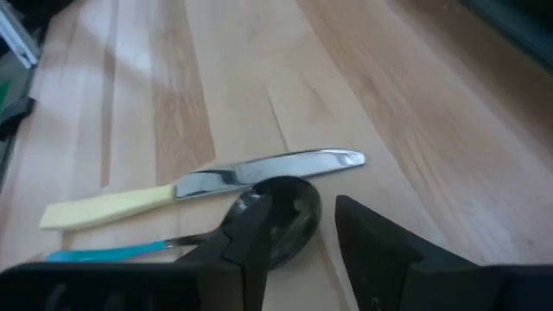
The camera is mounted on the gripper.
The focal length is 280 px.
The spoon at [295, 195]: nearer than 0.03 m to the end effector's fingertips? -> Yes.
